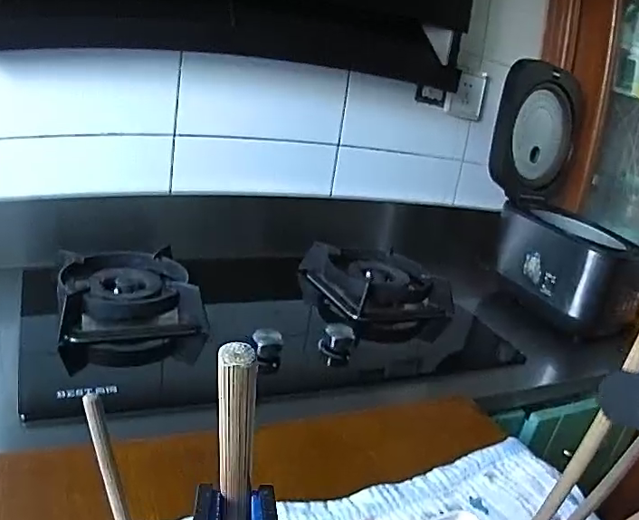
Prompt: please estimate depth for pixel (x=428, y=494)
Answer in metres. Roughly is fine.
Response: About 0.50 m from the camera.

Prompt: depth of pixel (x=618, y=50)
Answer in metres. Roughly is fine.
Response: 1.11 m, roughly.

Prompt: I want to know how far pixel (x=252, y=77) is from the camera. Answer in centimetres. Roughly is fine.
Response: It's about 99 cm away.

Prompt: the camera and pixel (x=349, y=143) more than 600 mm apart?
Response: yes

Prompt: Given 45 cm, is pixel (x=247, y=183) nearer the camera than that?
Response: no

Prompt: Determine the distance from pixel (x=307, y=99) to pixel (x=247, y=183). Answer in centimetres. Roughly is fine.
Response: I'd say 20 cm.

